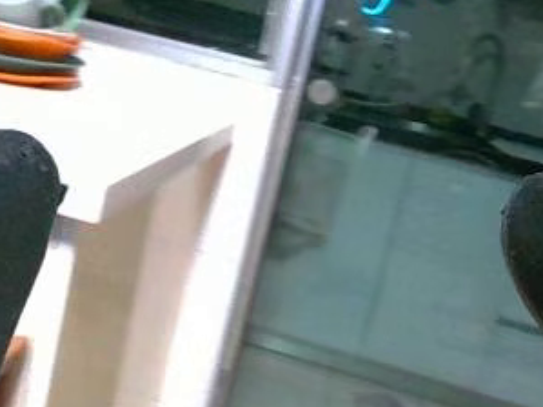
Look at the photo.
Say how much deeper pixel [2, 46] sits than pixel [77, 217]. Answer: 280 millimeters
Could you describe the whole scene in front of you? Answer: I see a tilted view of a white counter on the left, with a stack of orange and dark dishes near its top corner. A metal-framed glass panel takes up much of the right side, with a small glowing blue light near the top. The dark fingers of my gripper show at the left and right edges.
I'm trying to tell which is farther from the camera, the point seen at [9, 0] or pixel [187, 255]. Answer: pixel [187, 255]
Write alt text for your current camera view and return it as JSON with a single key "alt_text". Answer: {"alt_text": "Tilted, slightly blurry view past dark gripper fingers of a white counter with stacked orange and dark dishes beside a metal-framed glass panel."}
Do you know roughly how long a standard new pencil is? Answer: About 19 centimetres
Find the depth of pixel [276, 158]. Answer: 1119 millimeters
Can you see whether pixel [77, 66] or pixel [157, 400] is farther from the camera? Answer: pixel [157, 400]
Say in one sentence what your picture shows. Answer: It shows a white counter with some stacked dishes next to a large glass panel in a metal frame, seen between two dark gripper fingers.
